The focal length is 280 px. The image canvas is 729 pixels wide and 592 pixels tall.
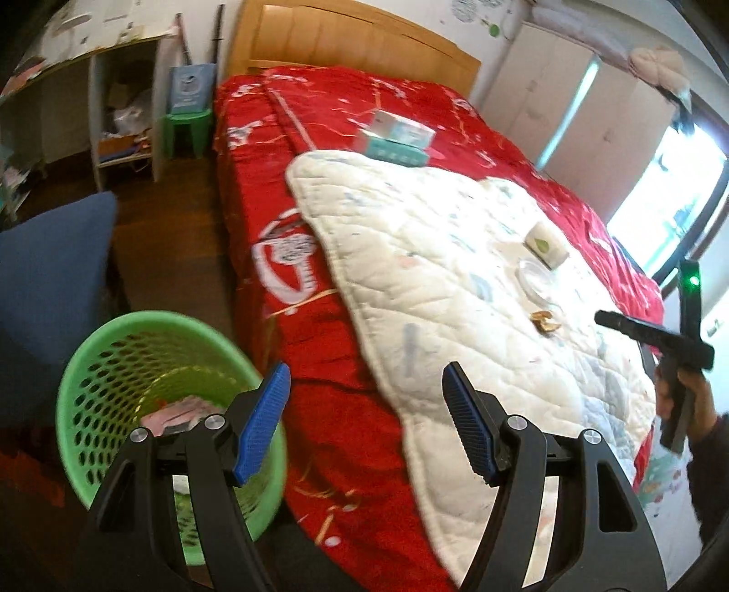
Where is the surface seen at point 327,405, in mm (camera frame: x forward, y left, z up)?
(263, 39, -111)

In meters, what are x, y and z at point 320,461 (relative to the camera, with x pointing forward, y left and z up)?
(0.243, 0.046, -0.167)

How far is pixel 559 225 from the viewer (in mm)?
820

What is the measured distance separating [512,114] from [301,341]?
8.021 feet

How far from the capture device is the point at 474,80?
1.65 meters

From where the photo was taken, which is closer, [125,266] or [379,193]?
[379,193]

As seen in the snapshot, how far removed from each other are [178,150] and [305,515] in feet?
5.77

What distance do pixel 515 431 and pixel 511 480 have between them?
19 mm

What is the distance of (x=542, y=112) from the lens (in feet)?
4.98

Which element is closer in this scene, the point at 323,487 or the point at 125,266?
the point at 323,487

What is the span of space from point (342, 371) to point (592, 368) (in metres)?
0.36

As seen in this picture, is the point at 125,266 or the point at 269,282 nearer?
the point at 269,282

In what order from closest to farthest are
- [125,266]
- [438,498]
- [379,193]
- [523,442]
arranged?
[523,442]
[438,498]
[379,193]
[125,266]

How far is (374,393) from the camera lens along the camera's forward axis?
260 mm

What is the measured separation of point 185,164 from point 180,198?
1.186 feet

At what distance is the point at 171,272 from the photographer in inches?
31.89

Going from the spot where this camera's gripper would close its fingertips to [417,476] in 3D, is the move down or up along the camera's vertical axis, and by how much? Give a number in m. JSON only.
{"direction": "down", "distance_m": 0.113}

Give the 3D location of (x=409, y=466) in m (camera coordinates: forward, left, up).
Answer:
(0.198, -0.036, -0.142)

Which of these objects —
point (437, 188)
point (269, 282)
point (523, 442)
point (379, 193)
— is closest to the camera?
point (523, 442)

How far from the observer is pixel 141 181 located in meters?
1.01

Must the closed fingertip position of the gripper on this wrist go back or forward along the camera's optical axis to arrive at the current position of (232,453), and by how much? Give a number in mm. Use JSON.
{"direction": "back", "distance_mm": 67}

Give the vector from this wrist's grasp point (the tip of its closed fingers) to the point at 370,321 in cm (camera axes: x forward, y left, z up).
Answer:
(14.4, -0.4, 0.8)

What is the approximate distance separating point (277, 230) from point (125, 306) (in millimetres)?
517

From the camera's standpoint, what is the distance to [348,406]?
0.844ft

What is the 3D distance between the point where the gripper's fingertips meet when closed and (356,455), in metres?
0.15

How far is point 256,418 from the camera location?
0.08 metres

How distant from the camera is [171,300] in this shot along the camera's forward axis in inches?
29.51
